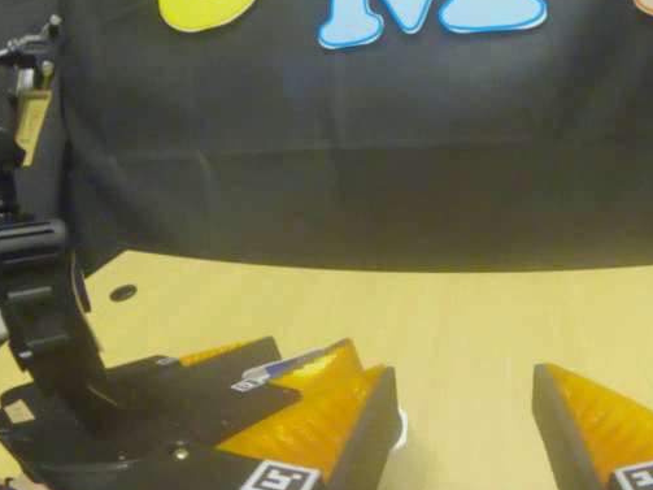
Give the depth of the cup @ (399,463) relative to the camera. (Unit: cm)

30.7

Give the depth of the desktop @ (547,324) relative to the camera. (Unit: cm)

40.4

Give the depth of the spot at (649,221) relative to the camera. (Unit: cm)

49.6

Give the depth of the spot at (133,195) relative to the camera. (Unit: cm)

89.7

